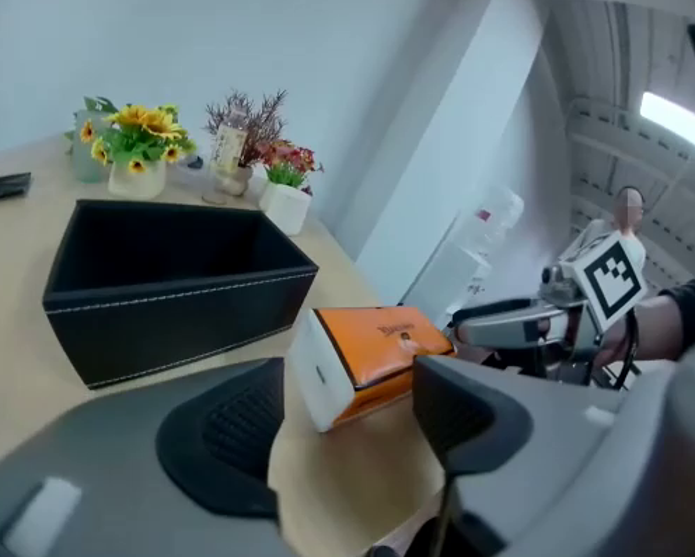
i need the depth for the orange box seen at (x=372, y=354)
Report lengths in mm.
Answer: 167 millimeters
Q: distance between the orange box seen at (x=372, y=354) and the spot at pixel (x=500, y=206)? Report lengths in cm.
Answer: 140.1 centimeters
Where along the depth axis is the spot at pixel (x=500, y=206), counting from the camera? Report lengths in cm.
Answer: 109.2 centimeters
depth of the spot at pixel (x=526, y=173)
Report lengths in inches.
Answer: 60.1 inches
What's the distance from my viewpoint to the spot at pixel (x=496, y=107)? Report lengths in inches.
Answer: 29.3 inches
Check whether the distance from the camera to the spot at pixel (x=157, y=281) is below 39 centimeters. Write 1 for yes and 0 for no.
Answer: 1
